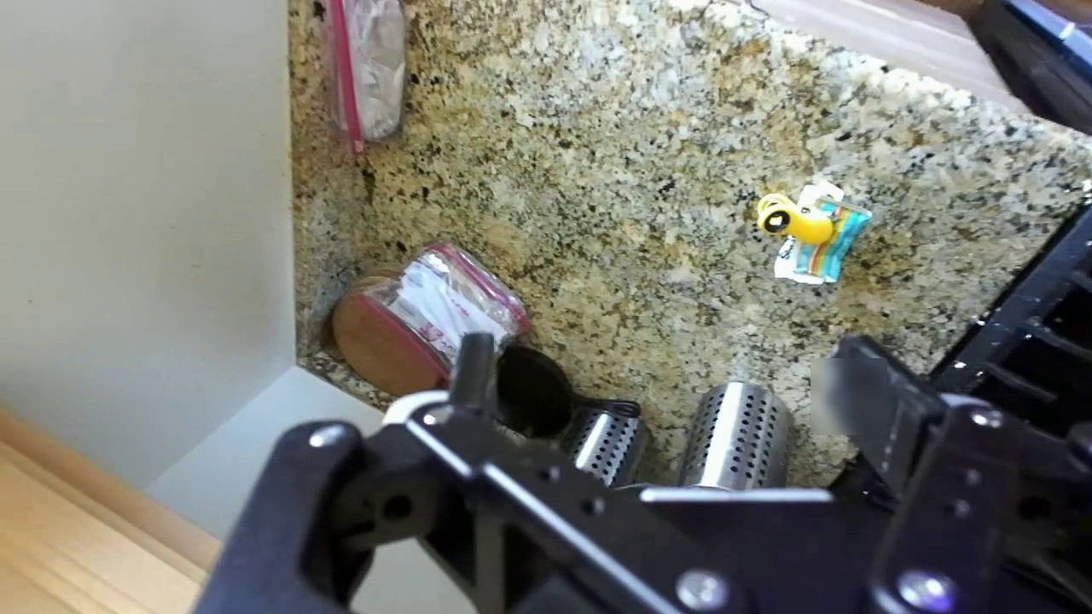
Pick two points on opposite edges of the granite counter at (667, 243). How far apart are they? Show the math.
Physical size ~ 82.9 cm
Edges: (294, 243), (1042, 243)
Size in the image = 1042 - 294 = 748 px
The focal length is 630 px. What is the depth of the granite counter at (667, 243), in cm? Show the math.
Distance = focal length * physical size / size in the image = 630 * 82.9 / 748 = 69.8 cm
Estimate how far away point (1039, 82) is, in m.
0.650
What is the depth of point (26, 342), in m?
0.545
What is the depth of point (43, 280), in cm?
53.4
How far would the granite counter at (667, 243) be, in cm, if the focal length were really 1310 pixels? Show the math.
Distance = focal length * physical size / size in the image = 1310 * 82.9 / 748 = 145.2 cm
